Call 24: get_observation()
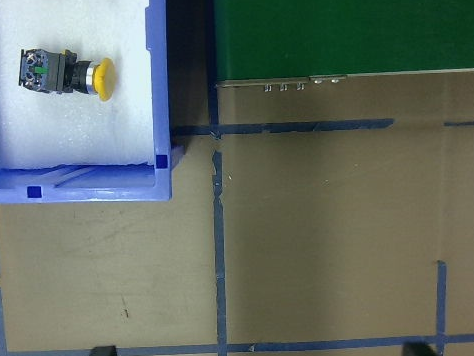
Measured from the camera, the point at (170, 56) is 18.4 in away.
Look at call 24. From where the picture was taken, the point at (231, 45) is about 15.7 in away.
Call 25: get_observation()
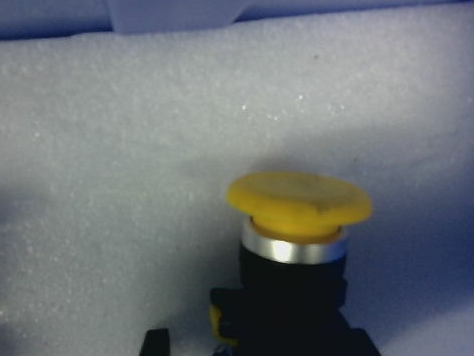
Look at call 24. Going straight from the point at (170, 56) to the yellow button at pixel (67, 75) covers 4.2 in.
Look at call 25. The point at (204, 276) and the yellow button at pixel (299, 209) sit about 1.8 in from each other.
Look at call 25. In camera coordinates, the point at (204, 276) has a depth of 5.6 in.
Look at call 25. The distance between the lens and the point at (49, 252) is 5.2 in.
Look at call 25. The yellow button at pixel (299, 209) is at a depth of 4.5 in.
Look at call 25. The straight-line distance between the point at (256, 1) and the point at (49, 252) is 3.5 in.
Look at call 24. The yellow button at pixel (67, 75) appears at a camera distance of 16.1 in.
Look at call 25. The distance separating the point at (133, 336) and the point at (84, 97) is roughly 2.9 in.
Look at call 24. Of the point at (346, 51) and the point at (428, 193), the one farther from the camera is the point at (428, 193).
